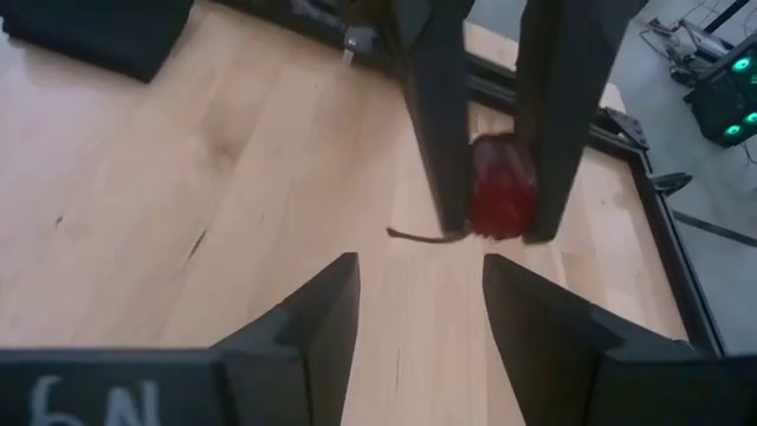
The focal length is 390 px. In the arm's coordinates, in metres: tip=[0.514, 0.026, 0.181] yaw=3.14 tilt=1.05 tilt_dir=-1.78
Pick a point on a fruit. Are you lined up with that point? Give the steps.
Fruit: at (500, 184)
Spot straight below the gripper: (298, 402)
Offset right in the picture ~ 0.008 m
Offset up in the picture ~ 0.009 m
Picture right, in the arm's axes = (cos(yaw), sin(yaw)) = (cos(3.14), sin(3.14)) = (-1.000, 0.002)
Picture up, in the arm's axes = (-sin(yaw), cos(yaw)) = (-0.002, -1.000)
Move = offset right * picture right + offset up * picture up = 0.008 * (-1.000, 0.002) + 0.009 * (-0.002, -1.000) = (-0.008, -0.009) m
Goal = tip + move = (0.514, 0.026) + (-0.008, -0.009) = (0.506, 0.017) m
Length of the move = sqrt((-0.008)**2 + (-0.009)**2) = 0.012 m
Lined up (within 0.02 m)? 0.012 < 0.02, so yes
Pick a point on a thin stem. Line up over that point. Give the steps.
Thin stem: at (413, 237)
Spot straight below the gripper: (298, 402)
Offset right in the picture ~ 0.084 m
Offset up in the picture ~ 0.140 m
Picture right, in the arm's axes = (cos(yaw), sin(yaw)) = (cos(3.14), sin(3.14)) = (-1.000, 0.002)
Picture up, in the arm's axes = (-sin(yaw), cos(yaw)) = (-0.002, -1.000)
Move = offset right * picture right + offset up * picture up = 0.084 * (-1.000, 0.002) + 0.140 * (-0.002, -1.000) = (-0.084, -0.140) m
Goal = tip + move = (0.514, 0.026) + (-0.084, -0.140) = (0.430, -0.114) m
Length of the move = sqrt((-0.084)**2 + (-0.140)**2) = 0.163 m
Lined up before moving (within 0.02 m)? 0.163 >= 0.02, so no
